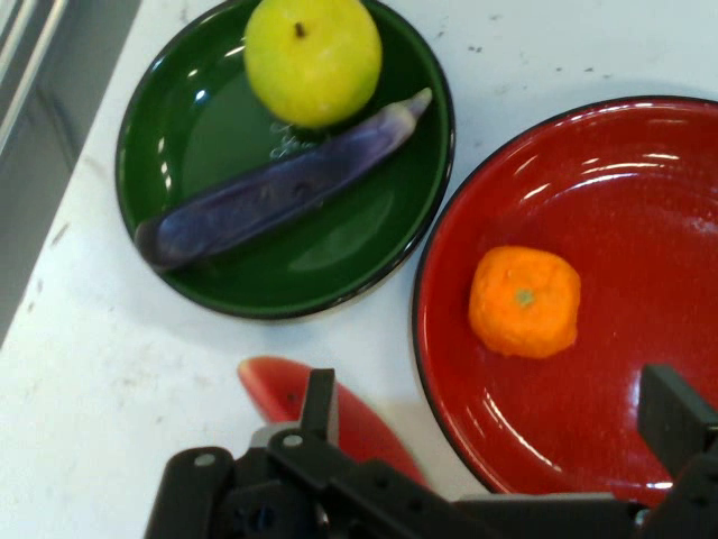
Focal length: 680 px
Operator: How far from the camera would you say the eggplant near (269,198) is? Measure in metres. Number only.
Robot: 0.410
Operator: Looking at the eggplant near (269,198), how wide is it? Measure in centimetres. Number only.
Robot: 3.5
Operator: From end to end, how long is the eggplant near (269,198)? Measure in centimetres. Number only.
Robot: 18.0
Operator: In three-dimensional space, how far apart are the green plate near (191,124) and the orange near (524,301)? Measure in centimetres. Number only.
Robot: 26.5
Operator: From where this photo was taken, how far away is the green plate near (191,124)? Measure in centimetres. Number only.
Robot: 47.4
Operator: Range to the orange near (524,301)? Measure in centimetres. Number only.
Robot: 35.0
